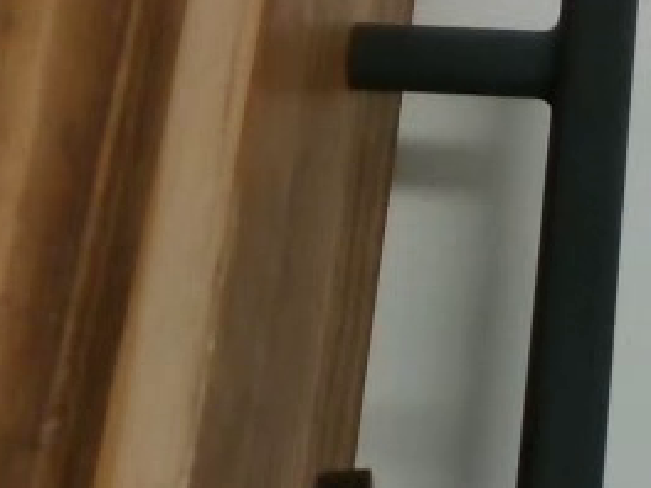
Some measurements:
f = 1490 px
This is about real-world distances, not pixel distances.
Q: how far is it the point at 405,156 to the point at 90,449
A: Around 16.4 cm.
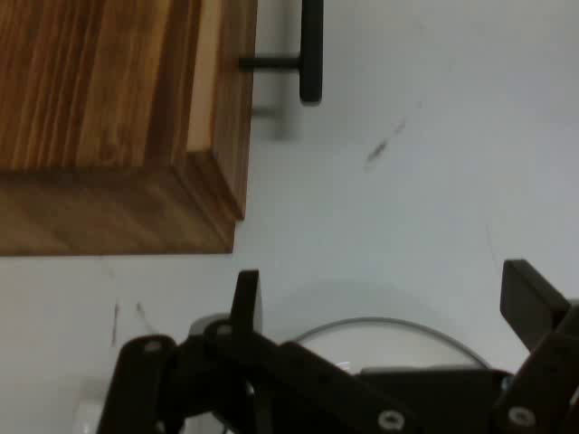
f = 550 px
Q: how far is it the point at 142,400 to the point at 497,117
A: Around 34.7 cm.
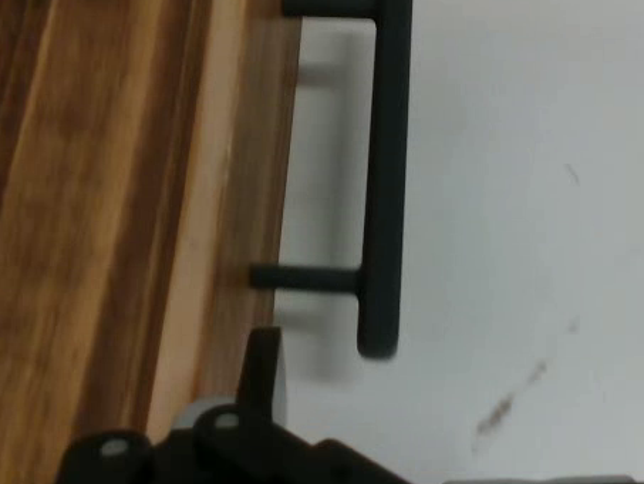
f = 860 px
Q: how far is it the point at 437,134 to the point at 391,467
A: Around 14.9 cm.
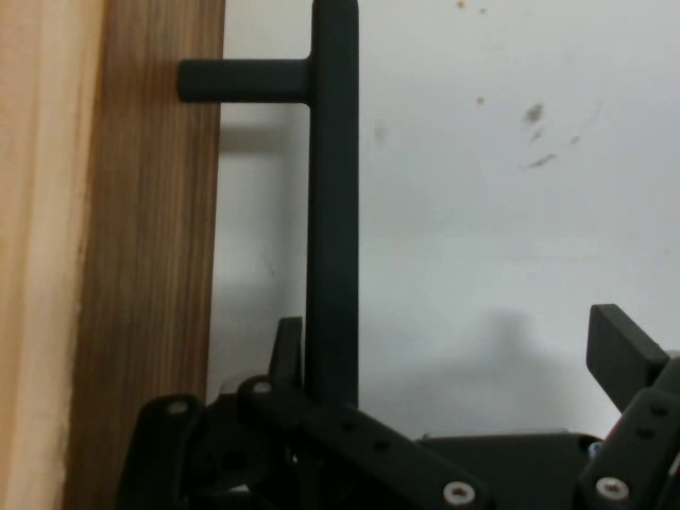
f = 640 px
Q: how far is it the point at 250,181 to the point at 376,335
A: Around 7.4 cm.
